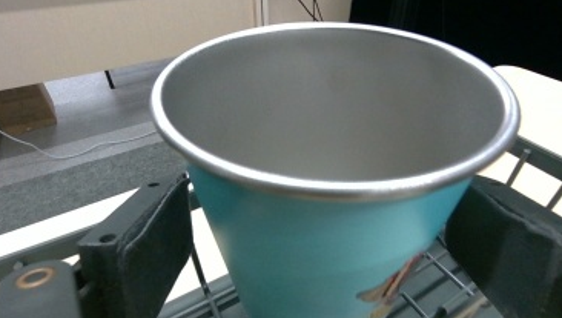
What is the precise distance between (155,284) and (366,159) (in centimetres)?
8.0

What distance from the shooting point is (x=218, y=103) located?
0.097 meters

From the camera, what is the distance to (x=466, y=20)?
1.105 metres

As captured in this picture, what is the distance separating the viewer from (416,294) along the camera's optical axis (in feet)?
0.589

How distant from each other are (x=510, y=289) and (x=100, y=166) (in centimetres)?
154.7

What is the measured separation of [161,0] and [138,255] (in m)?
1.458

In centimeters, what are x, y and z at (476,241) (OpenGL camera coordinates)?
(5.0, -2.1, -8.2)

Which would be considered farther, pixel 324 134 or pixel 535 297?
pixel 324 134

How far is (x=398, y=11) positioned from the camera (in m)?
1.289

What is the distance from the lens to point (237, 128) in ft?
0.344

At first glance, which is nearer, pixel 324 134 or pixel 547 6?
pixel 324 134

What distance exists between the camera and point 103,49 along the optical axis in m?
1.321

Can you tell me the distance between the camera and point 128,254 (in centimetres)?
6.6

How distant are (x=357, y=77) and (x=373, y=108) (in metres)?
0.012

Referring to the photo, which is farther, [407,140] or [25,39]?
[25,39]

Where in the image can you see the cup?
[329, 212]

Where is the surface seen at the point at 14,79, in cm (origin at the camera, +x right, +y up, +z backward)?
(-97.3, 29.2, -125.4)

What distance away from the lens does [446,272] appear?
179 millimetres
